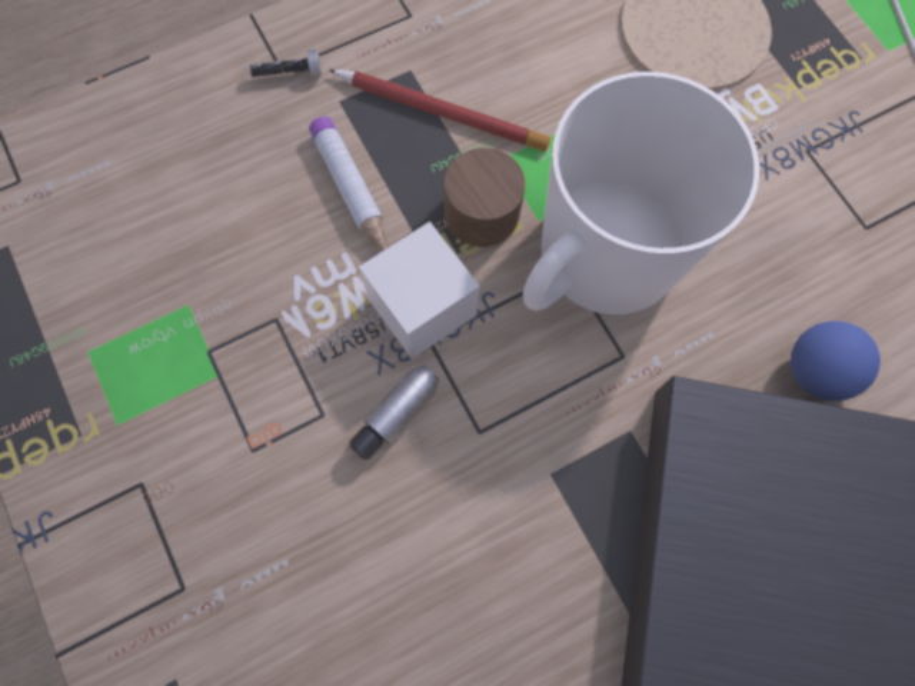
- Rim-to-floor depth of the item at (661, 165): 3.3 inches
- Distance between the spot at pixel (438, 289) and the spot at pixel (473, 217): 1.8 inches
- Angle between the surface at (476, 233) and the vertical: 0°
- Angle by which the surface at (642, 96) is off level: 86°
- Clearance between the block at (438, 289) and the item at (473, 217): 0.7 inches
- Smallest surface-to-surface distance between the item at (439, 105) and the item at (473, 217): 1.0 inches
